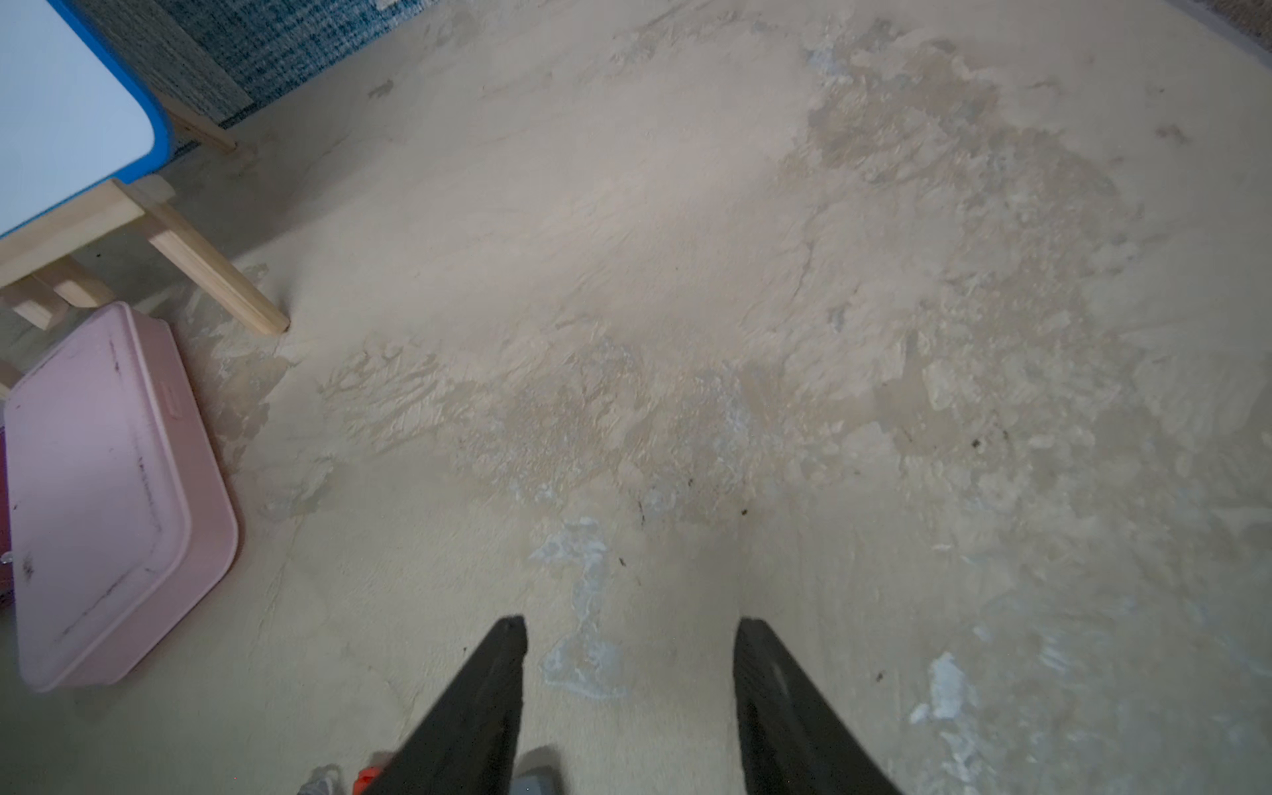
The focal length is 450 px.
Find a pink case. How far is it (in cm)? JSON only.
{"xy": [121, 515], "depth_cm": 20.9}
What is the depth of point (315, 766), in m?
0.173
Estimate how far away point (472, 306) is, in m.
0.236
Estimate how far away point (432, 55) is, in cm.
33.7
